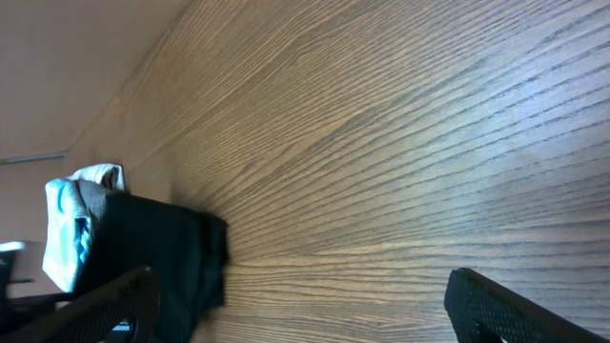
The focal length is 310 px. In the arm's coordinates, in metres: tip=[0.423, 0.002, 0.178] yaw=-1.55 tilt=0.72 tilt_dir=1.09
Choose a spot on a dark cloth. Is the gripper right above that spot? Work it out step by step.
Dark cloth: at (166, 237)
Where the gripper would land: (449, 196)
Error right in the image ≈ -0.341 m
Error up in the image ≈ -0.090 m
Image right, in the arm's axes = (cos(yaw), sin(yaw)) = (cos(-1.55), sin(-1.55)) = (0.021, -1.000)
Image up, in the arm's axes = (-sin(yaw), cos(yaw)) = (1.000, 0.021)
Move = error right * image right + error up * image up = -0.341 * (0.021, -1.000) + (-0.090) * (1.000, 0.021) = (-0.097, 0.339) m
New position = tip + move = (0.423, 0.002) + (-0.097, 0.339) = (0.326, 0.341) m
Length of the move = sqrt((-0.097)^2 + 0.339^2) = 0.353 m
Lined up (within 0.02 m)? 0.353 >= 0.02, so no
